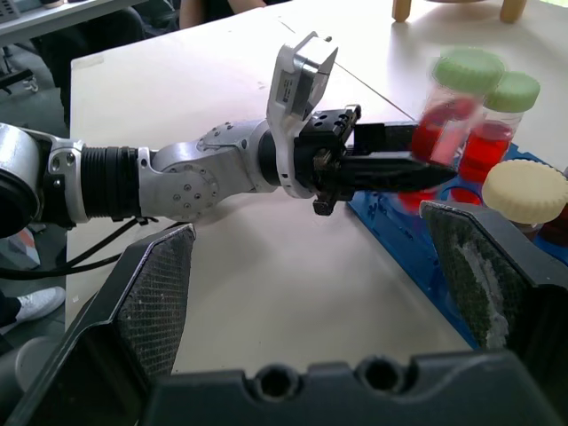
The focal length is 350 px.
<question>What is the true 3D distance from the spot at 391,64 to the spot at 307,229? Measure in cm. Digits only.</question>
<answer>34.5</answer>
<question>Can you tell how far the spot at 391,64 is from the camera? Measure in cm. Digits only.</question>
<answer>51.8</answer>
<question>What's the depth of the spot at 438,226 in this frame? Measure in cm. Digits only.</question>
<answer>9.3</answer>
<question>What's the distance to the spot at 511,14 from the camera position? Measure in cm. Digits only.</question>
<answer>54.8</answer>
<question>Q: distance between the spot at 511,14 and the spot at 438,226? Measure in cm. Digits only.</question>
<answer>64.5</answer>
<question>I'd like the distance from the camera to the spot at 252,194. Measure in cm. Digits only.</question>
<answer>34.9</answer>
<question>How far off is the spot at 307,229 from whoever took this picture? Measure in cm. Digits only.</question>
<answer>31.3</answer>
